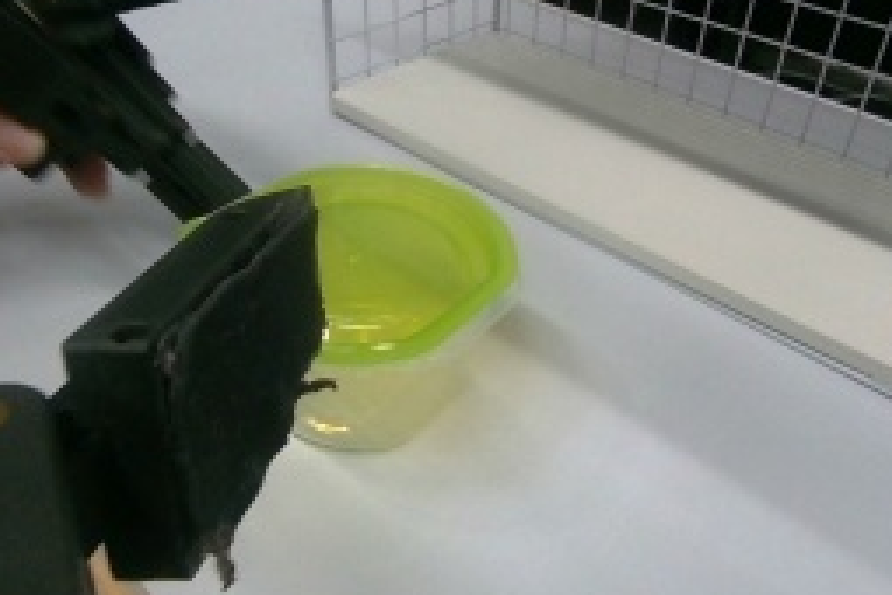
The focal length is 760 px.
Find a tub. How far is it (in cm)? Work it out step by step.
Pixel: (400, 267)
Edge pixels: (378, 165), (420, 427)
Size in the image = √((420 − 378)² + (427 − 165)²) = 265 px
Physical size ≈ 10.2 cm
Distance = focal length × physical size ÷ size in the image = 760 × 10.2 ÷ 265 = 29.3 cm
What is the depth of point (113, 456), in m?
0.064
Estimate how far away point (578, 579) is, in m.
0.233
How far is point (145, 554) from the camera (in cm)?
6.7
